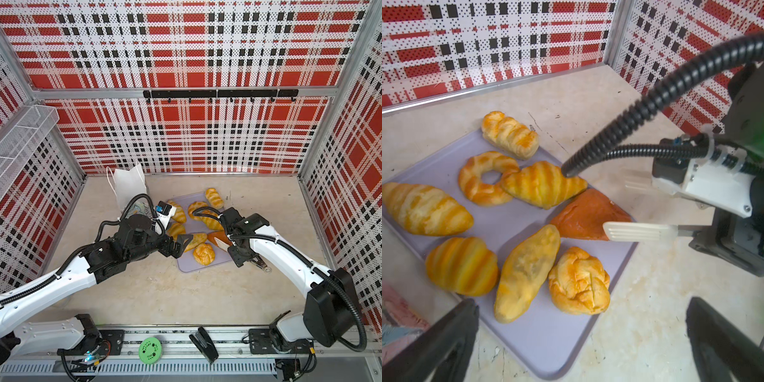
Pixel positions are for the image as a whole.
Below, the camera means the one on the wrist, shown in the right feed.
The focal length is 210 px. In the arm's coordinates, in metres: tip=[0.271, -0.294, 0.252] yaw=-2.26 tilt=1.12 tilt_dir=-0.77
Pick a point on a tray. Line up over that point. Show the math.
Tray: at (546, 341)
Going straight down, the gripper lands at: (547, 347)
Gap right in the image ≈ -0.002 m
Gap up in the image ≈ 0.007 m
Image right, in the arm's axes = (cos(yaw), sin(yaw)) = (cos(-2.26), sin(-2.26)) = (-0.636, -0.772)
Image up, in the arm's axes = (-sin(yaw), cos(yaw)) = (0.772, -0.636)
Move = gap right × image right + gap up × image up = -0.002 × (-0.636, -0.772) + 0.007 × (0.772, -0.636) = (0.007, -0.003) m
New position = tip + move = (0.271, -0.294) + (0.007, -0.003) = (0.278, -0.297) m
Length of the move = √(0.007² + (-0.003)²) = 0.008 m
Lined up to begin with (within 0.02 m)? 0.008 < 0.02, so yes
